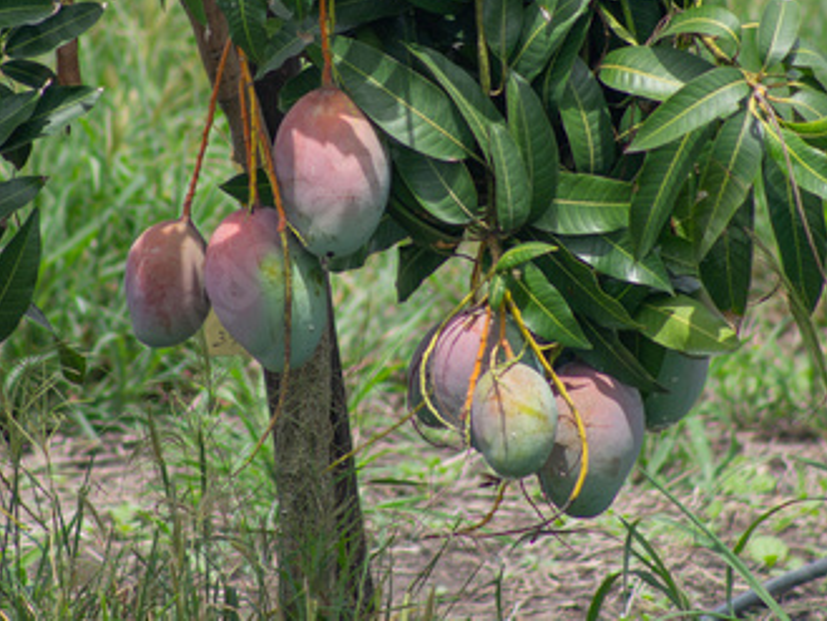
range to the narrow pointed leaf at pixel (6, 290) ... 1533 mm
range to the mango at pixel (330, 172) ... 1371 mm
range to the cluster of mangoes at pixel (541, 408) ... 1385 mm
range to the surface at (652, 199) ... 1394 mm
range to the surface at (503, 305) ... 1438 mm
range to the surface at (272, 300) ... 1434 mm
